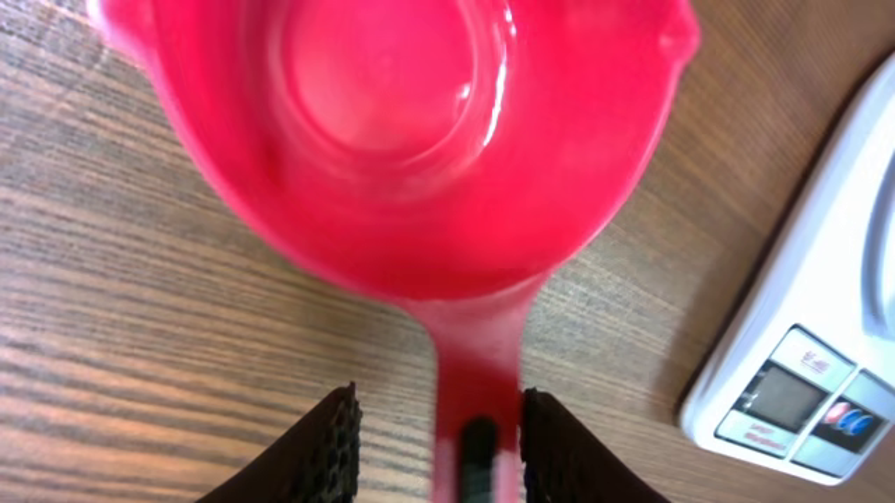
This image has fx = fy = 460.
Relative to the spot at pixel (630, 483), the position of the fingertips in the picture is higher.
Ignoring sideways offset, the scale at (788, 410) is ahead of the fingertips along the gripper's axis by 7.4 cm.
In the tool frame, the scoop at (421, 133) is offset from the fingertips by 0.6 cm left, 4.9 cm up and 4.2 cm forward.
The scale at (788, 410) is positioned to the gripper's right.
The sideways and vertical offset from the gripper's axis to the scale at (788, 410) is 14.7 cm right and 7.4 cm down.
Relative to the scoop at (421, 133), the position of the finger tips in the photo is lower.
